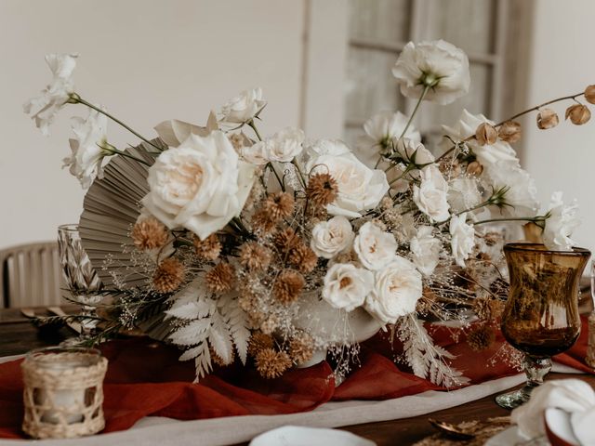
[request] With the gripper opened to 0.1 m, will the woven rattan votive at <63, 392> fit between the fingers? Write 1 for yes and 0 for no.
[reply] 1
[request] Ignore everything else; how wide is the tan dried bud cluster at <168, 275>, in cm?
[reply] 3.9
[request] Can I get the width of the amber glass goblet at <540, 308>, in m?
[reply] 0.080
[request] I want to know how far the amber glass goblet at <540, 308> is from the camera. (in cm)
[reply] 117.4
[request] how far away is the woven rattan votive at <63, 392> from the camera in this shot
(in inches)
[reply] 39.9
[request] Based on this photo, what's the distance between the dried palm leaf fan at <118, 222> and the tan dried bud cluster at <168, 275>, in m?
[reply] 0.176
